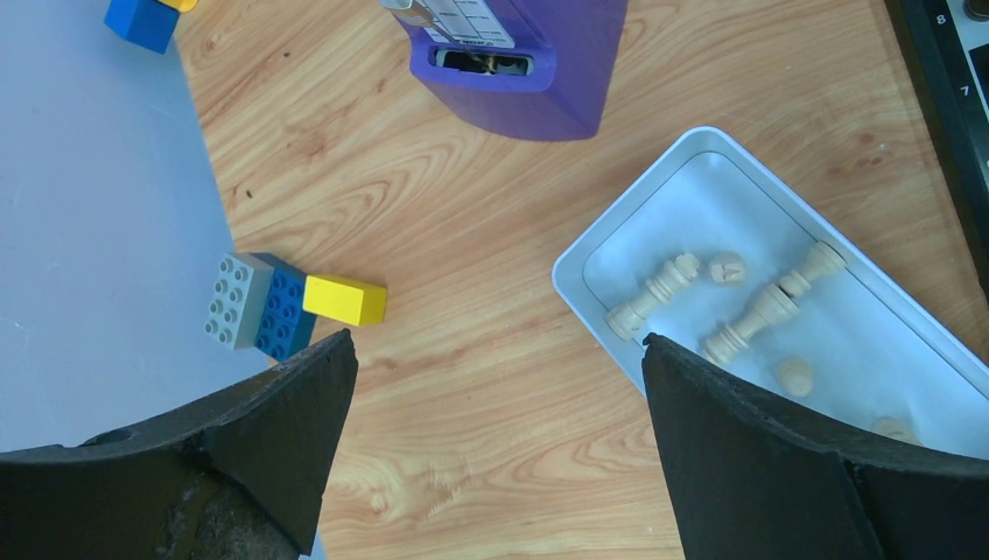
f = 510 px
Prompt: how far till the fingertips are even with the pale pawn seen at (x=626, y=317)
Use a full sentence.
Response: In the pointing direction, the distance still to close between the jaws and the pale pawn seen at (x=626, y=317) is 0.070 metres.

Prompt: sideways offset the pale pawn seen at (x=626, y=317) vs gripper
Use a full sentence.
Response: Centering the tool tip on the pale pawn seen at (x=626, y=317) calls for a sideways translation of 0.065 metres to the right.

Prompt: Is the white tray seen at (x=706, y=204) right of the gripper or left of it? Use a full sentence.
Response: The lateral correction needed for the white tray seen at (x=706, y=204) is to the right.

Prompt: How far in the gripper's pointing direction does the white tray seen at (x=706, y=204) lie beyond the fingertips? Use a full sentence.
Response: Along the gripper's pointing direction, the white tray seen at (x=706, y=204) lies ahead of the fingertips by 0.115 metres.

